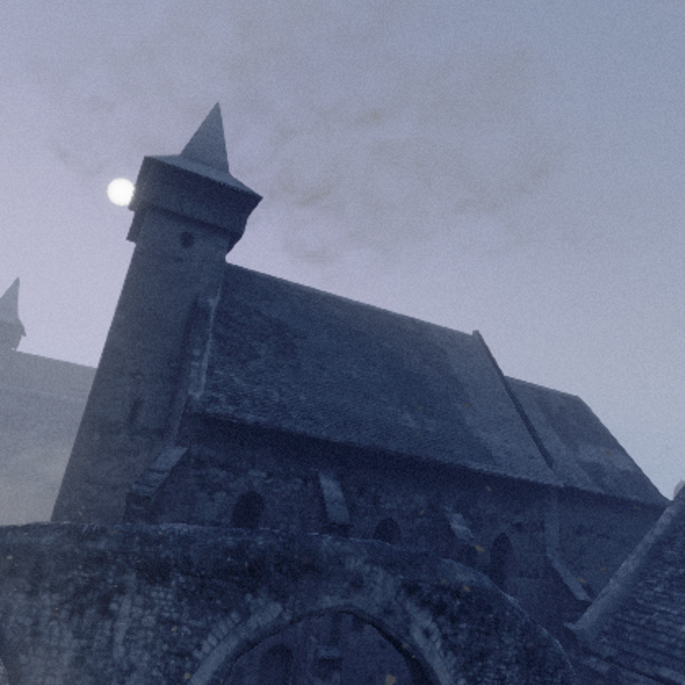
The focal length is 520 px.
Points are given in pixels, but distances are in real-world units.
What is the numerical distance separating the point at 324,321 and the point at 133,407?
768cm

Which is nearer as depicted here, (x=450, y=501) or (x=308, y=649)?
(x=308, y=649)

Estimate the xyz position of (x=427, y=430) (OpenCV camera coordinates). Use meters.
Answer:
(2.75, 2.85, 18.37)

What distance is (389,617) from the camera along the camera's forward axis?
11313mm

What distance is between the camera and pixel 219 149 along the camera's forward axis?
20.1 metres

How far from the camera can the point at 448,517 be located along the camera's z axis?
56.0 ft

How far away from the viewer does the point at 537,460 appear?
2015 cm

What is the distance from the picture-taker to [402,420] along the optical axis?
714 inches

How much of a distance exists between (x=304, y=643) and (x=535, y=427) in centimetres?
1276

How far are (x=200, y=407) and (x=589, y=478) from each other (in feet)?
50.2

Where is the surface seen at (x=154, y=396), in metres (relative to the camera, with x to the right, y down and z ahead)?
(-5.93, 1.64, 16.32)

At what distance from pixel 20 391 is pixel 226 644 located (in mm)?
34448

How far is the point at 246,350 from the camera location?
1690 cm

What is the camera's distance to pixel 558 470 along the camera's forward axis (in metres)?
20.8

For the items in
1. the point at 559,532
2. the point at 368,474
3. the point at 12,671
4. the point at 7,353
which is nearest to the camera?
the point at 12,671

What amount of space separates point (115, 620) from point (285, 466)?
6.49 metres

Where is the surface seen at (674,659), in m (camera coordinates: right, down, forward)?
(8.23, 7.81, 15.06)

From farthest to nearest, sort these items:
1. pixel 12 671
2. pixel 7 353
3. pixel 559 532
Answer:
pixel 7 353
pixel 559 532
pixel 12 671

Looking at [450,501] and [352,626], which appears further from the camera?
[450,501]

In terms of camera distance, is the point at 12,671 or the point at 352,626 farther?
the point at 352,626

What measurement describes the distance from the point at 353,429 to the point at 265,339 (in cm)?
419

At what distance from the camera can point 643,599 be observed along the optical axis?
1715 cm

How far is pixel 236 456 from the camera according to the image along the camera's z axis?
14780 mm
